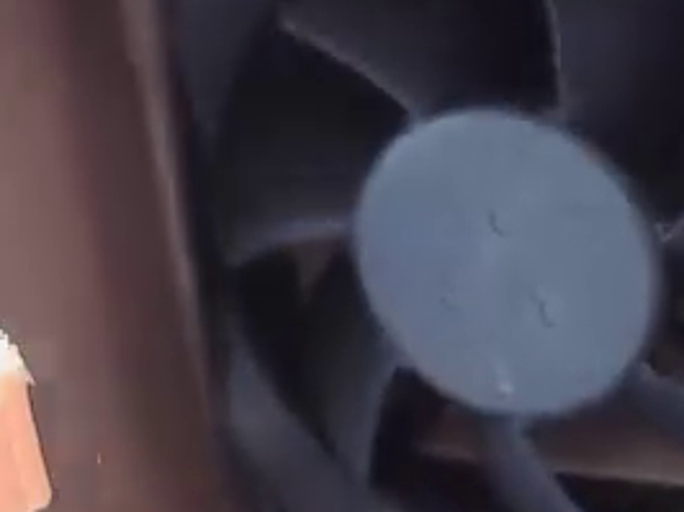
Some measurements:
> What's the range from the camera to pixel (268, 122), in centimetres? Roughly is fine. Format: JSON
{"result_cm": 20}
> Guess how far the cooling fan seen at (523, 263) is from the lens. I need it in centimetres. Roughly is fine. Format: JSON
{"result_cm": 18}
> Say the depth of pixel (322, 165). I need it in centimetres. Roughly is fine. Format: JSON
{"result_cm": 20}
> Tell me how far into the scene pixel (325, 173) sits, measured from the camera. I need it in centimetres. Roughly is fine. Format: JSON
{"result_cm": 20}
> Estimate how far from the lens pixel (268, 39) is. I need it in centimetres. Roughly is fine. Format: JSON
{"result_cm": 19}
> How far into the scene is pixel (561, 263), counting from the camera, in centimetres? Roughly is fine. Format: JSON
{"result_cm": 18}
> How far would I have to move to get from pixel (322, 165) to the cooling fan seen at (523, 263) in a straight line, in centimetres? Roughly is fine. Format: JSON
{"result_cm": 3}
